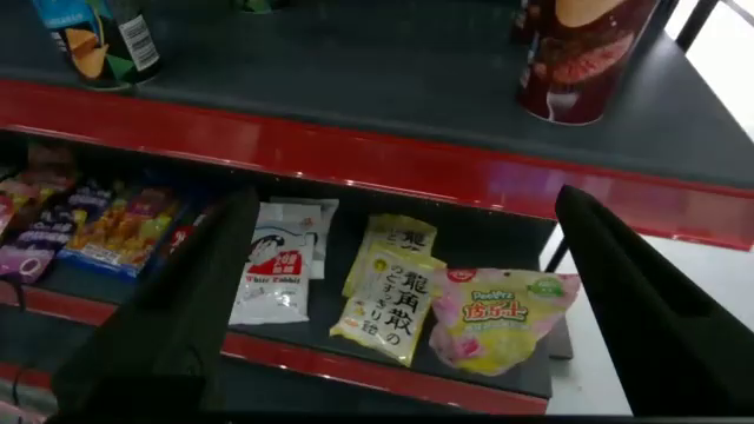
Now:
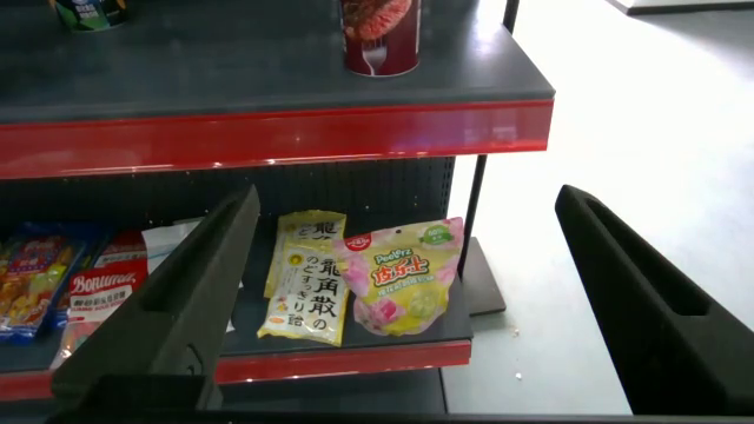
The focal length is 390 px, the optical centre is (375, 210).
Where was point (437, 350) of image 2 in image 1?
[510, 400]
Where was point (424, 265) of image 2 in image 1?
[522, 313]
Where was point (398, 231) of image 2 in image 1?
[507, 274]
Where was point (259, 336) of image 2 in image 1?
[331, 334]
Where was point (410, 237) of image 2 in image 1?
[517, 282]
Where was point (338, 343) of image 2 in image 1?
[408, 363]
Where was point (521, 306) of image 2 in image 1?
[591, 362]
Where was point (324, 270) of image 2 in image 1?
[407, 283]
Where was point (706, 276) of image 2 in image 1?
out of view
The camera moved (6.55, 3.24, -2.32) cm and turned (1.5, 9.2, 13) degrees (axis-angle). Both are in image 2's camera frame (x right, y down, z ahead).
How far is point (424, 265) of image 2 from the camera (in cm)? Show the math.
In image 1: (522, 313)
Lens distortion: small
Corrected for the turn = (522, 313) rotated by (-1.5, -9.2, -13) degrees = (474, 291)
Parallax in x = 474 - 424 = 50 px
Pixels from centre = 474 - 375 = 99 px
Depth = (focal length · move right - pixels from centre · move ahead) / parallax = (390 · 6.55 - 99 · (-2.32)) / 50 = (2554.5 - (-229.68)) / 50 = 2784.18 / 50 = 55.7 cm
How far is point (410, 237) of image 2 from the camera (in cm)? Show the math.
In image 1: (517, 282)
Lens distortion: small
Corrected for the turn = (517, 282) rotated by (-1.5, -9.2, -13) degrees = (463, 263)
Parallax in x = 463 - 410 = 53 px
Pixels from centre = 463 - 375 = 88 px
Depth = (focal length · move right - pixels from centre · move ahead) / parallax = (390 · 6.55 - 88 · (-2.32)) / 53 = (2554.5 - (-204.16)) / 53 = 2758.66 / 53 = 52.1 cm
